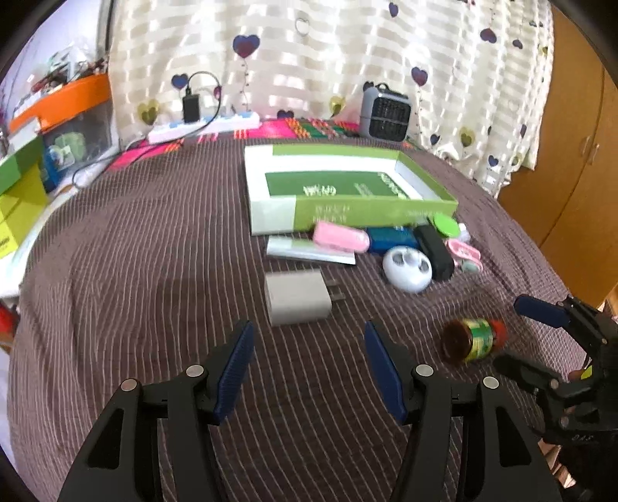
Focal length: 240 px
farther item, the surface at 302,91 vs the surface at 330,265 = the surface at 302,91
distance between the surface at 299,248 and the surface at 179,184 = 19.6 cm
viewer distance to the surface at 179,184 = 26.5 cm
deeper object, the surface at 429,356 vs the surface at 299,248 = the surface at 299,248
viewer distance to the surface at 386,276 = 19.5 cm
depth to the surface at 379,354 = 9.0 cm
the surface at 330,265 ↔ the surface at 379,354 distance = 11.3 cm
